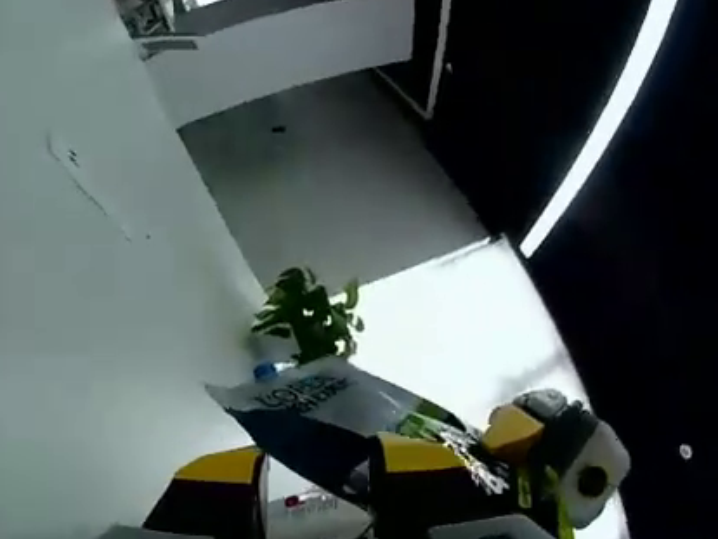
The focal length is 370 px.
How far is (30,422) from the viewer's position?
0.140 m

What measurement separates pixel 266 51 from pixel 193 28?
600mm

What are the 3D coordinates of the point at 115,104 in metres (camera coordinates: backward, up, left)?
(-0.458, 0.274, 0.390)

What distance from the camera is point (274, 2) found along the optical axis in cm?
221.6

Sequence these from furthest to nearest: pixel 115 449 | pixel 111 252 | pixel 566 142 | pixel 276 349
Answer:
pixel 566 142 > pixel 276 349 > pixel 111 252 > pixel 115 449

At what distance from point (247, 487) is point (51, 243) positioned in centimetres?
28.3

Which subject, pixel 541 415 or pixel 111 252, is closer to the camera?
pixel 541 415

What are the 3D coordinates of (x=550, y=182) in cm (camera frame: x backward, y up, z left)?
(-256.2, 67.4, -152.6)

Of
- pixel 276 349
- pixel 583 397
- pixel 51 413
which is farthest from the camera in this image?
pixel 583 397

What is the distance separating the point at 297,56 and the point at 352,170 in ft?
3.648

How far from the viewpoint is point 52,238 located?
0.230 metres

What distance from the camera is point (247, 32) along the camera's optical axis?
2.169 metres

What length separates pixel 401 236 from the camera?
294.7 centimetres

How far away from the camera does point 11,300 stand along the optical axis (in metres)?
0.159

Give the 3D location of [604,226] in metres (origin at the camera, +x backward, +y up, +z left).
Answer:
(-2.204, 0.309, -1.782)

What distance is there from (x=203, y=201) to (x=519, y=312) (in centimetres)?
253.7

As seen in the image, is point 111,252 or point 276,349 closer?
point 111,252

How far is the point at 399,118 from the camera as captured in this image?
11.466 feet

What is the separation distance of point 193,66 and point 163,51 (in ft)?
0.894

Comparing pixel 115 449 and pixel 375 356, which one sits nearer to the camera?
pixel 115 449

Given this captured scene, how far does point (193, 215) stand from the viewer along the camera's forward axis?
0.826 m

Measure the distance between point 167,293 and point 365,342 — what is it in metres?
2.224

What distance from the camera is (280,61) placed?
2.509 m
